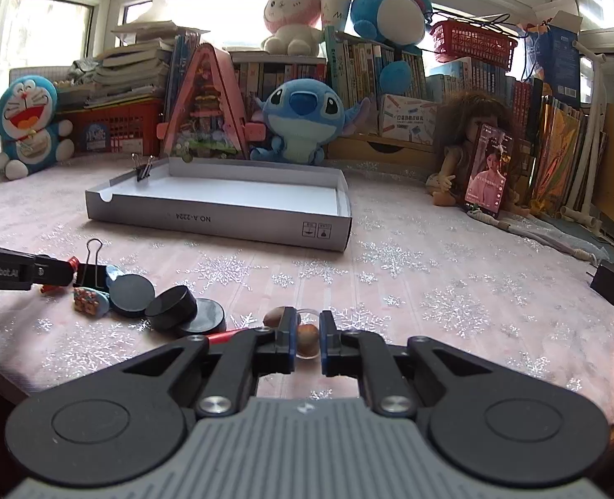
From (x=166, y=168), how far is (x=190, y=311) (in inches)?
15.37

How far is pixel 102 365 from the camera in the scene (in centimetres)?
13.4

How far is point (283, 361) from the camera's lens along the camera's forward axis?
0.305 ft

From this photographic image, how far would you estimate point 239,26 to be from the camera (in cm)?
67.9

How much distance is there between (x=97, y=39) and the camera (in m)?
0.646

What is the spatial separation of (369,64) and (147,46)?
49.7cm

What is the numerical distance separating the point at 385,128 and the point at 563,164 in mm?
457

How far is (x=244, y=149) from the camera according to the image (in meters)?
0.533

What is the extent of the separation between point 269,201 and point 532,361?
348 millimetres

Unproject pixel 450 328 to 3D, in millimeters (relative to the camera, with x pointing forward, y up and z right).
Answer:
(202, -58, 104)

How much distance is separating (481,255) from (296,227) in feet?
0.711

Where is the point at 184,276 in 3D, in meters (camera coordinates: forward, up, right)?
(0.228, -0.021, -0.095)

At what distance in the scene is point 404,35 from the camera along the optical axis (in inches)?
22.43

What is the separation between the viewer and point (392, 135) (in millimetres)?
601

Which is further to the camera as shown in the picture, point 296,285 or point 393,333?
point 296,285

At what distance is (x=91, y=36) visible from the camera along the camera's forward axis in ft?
2.058

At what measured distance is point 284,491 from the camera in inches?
1.42

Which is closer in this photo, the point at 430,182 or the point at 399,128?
the point at 430,182

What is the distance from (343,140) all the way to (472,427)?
615 mm

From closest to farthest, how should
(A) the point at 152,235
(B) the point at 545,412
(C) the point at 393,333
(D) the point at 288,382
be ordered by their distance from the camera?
(B) the point at 545,412 < (D) the point at 288,382 < (C) the point at 393,333 < (A) the point at 152,235

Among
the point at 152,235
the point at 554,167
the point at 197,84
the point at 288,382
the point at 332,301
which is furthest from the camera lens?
the point at 554,167

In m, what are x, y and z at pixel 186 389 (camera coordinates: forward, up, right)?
(0.069, -0.036, -0.030)

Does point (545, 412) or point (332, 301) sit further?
point (332, 301)
